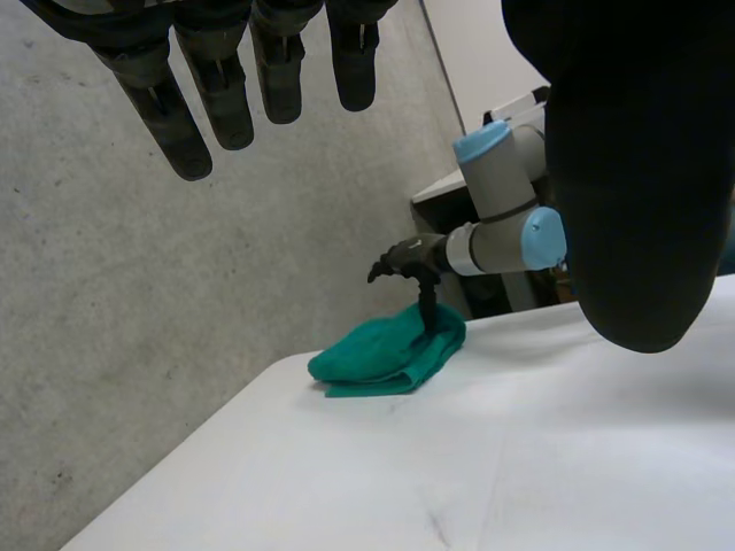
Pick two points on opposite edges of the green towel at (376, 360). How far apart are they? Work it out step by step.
Real size: about 22.8 cm
Opposite edges: (321, 380), (465, 329)
Size in pixels = sqrt((465 - 321)^2 + (380 - 329)^2) = 153 px
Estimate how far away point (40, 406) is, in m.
0.58
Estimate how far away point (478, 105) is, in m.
2.47
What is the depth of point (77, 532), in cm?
58.7
